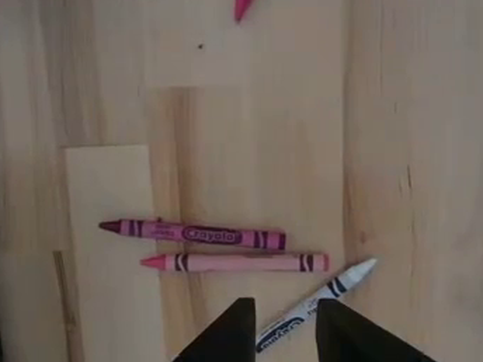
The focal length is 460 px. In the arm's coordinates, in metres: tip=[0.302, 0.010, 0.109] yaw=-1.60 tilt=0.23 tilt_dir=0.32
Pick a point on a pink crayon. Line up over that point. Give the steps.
Pink crayon: at (183, 263)
Where the gripper would land: (293, 248)
Gap right in the picture ≈ -0.054 m
Gap up in the picture ≈ -0.007 m
Picture right, in the arm's axes = (cos(yaw), sin(yaw)) = (cos(-1.60), sin(-1.60)) = (-0.029, -1.000)
Picture up, in the arm's axes = (-sin(yaw), cos(yaw)) = (1.000, -0.029)
Move = gap right × picture right + gap up × picture up = -0.054 × (-0.029, -1.000) + (-0.007) × (1.000, -0.029) = (-0.005, 0.054) m
Target = tip + move = (0.302, 0.010) + (-0.005, 0.054) = (0.297, 0.064) m
Distance to move = √((-0.005)² + 0.054²) = 0.054 m
Lined up to begin with (within 0.02 m)? 0.054 ≥ 0.02, so no
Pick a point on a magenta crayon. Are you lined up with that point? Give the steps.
Magenta crayon: at (264, 239)
Where the gripper would land: (293, 248)
Gap right in the picture ≈ -0.014 m
Gap up in the picture ≈ 0.006 m
Picture right, in the arm's axes = (cos(yaw), sin(yaw)) = (cos(-1.60), sin(-1.60)) = (-0.029, -1.000)
Picture up, in the arm's axes = (-sin(yaw), cos(yaw)) = (1.000, -0.029)
Move = gap right × picture right + gap up × picture up = -0.014 × (-0.029, -1.000) + 0.006 × (1.000, -0.029) = (0.006, 0.014) m
Target = tip + move = (0.302, 0.010) + (0.006, 0.014) = (0.308, 0.024) m
Distance to move = √(0.006² + 0.014²) = 0.015 m
Lined up (within 0.02 m)? 0.015 < 0.02, so yes
